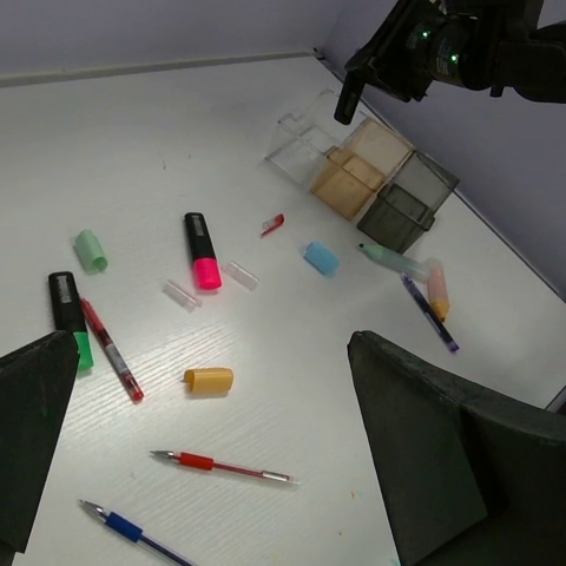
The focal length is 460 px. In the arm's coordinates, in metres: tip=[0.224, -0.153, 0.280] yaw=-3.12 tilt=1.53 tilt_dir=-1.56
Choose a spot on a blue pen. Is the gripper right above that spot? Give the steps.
Blue pen: pixel (117, 524)
Where the gripper would land: (125, 509)
Error right in the picture ~ -0.005 m
Error up in the picture ~ -0.012 m
Picture right, in the arm's axes = (cos(yaw), sin(yaw)) = (cos(-3.12), sin(-3.12)) = (-1.000, -0.022)
Picture up, in the arm's axes = (-sin(yaw), cos(yaw)) = (0.022, -1.000)
Move = error right * picture right + error up * picture up = -0.005 * (-1.000, -0.022) + (-0.012) * (0.022, -1.000) = (0.005, 0.012) m
Target = tip + move = (0.224, -0.153) + (0.005, 0.012) = (0.229, -0.141) m
Distance to move = sqrt(0.005**2 + 0.012**2) = 0.013 m
Lined up (within 0.02 m)? 0.013 < 0.02, so yes
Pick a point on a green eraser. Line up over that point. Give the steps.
Green eraser: pixel (89, 250)
Where the gripper would land: (125, 509)
Error right in the picture ~ -0.070 m
Error up in the picture ~ 0.232 m
Picture right, in the arm's axes = (cos(yaw), sin(yaw)) = (cos(-3.12), sin(-3.12)) = (-1.000, -0.022)
Picture up, in the arm's axes = (-sin(yaw), cos(yaw)) = (0.022, -1.000)
Move = error right * picture right + error up * picture up = -0.070 * (-1.000, -0.022) + 0.232 * (0.022, -1.000) = (0.075, -0.230) m
Target = tip + move = (0.224, -0.153) + (0.075, -0.230) = (0.299, -0.383) m
Distance to move = sqrt(0.075**2 + (-0.230)**2) = 0.242 m
Lined up to begin with (within 0.02 m)? 0.242 >= 0.02, so no
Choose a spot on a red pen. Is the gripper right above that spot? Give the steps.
Red pen: pixel (117, 362)
Where the gripper would land: (125, 509)
Error right in the picture ~ -0.024 m
Error up in the picture ~ 0.121 m
Picture right, in the arm's axes = (cos(yaw), sin(yaw)) = (cos(-3.12), sin(-3.12)) = (-1.000, -0.022)
Picture up, in the arm's axes = (-sin(yaw), cos(yaw)) = (0.022, -1.000)
Move = error right * picture right + error up * picture up = -0.024 * (-1.000, -0.022) + 0.121 * (0.022, -1.000) = (0.027, -0.120) m
Target = tip + move = (0.224, -0.153) + (0.027, -0.120) = (0.251, -0.273) m
Distance to move = sqrt(0.027**2 + (-0.120)**2) = 0.123 m
Lined up (within 0.02 m)? 0.123 >= 0.02, so no
